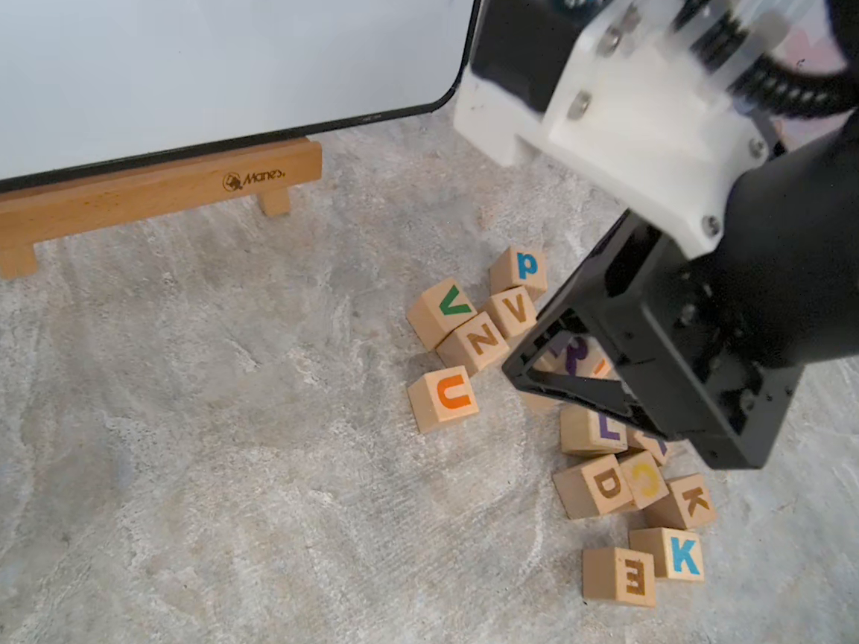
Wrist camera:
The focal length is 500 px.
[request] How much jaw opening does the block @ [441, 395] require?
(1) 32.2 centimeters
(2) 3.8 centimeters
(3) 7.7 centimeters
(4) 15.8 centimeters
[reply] (2) 3.8 centimeters
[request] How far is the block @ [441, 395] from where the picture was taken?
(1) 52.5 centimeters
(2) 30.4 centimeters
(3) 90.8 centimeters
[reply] (2) 30.4 centimeters
